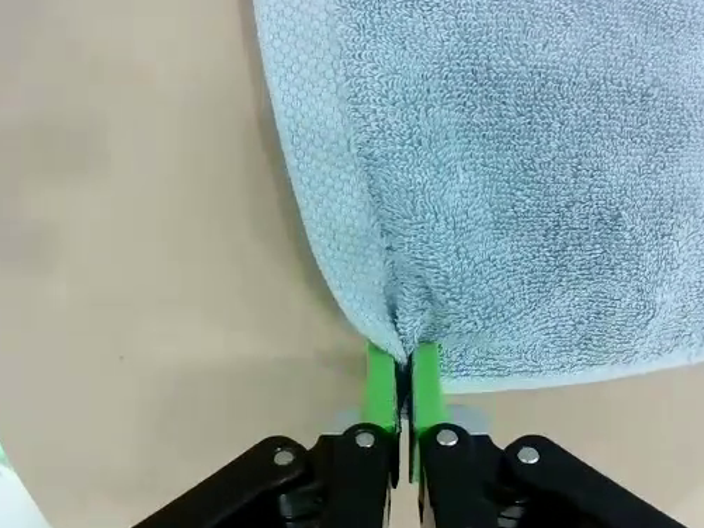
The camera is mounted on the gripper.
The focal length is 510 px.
How far into the scene is the point at (287, 38), counting from the camera?
Options: 0.060 metres | 0.118 metres
0.118 metres
Check whether the distance from the camera to the cloth at (562, 142) is below 0.3 metres.
Options: Yes | No
Yes
I'd like to know the distance between the point at (287, 38) and the cloth at (562, 142).
Options: 0.079 metres | 0.038 metres | 0.162 metres
0.079 metres
How far is the point at (113, 371) from the point at (545, 117)?
Options: 0.332 metres | 0.076 metres | 0.158 metres
0.158 metres
What's the distance from my viewpoint to the point at (113, 371)?
Options: 0.159 metres | 0.299 metres | 0.085 metres | 0.045 metres
0.159 metres
Which is closer: the point at (18, 117), the point at (31, 395)?
Options: the point at (18, 117) | the point at (31, 395)
the point at (18, 117)
If you measured from the camera, would the point at (617, 336) or the point at (545, 117) be closer?
Options: the point at (617, 336) | the point at (545, 117)
the point at (545, 117)
